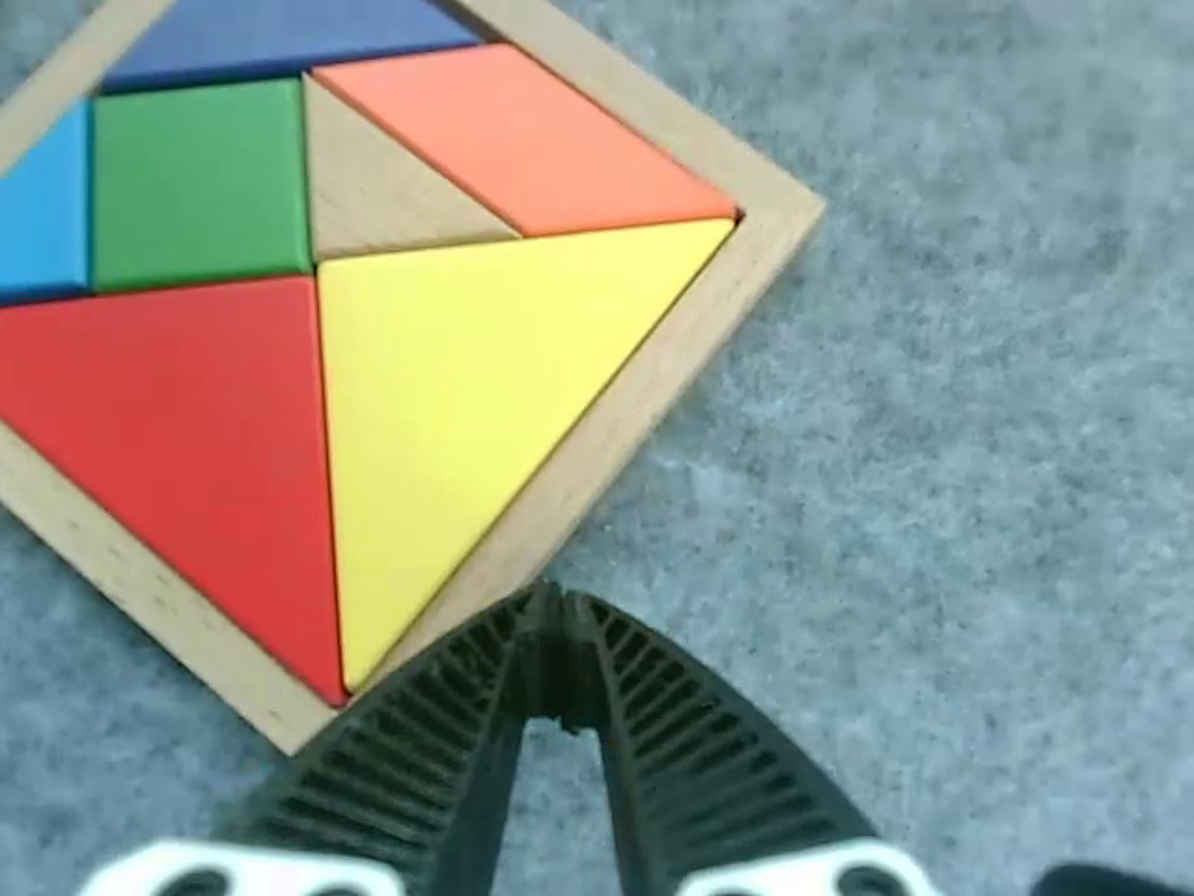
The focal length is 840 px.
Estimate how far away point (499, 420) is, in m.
0.131
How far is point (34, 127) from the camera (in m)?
0.141
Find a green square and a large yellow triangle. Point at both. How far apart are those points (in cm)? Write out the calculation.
Green square: pixel (200, 168), depth: about 13.7 cm
Large yellow triangle: pixel (467, 353), depth: about 13.3 cm
Offset in the image plane: about 5.4 cm
Depth offset = 13.7 - 13.3 = 0.4 cm
Total distance = sqrt(offset in the image plane^2 + depth offset^2) = sqrt(5.4^2 + 0.4^2) = 5.4 cm
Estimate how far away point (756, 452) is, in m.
0.141
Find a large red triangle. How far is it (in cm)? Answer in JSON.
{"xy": [176, 400], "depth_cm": 13.2}
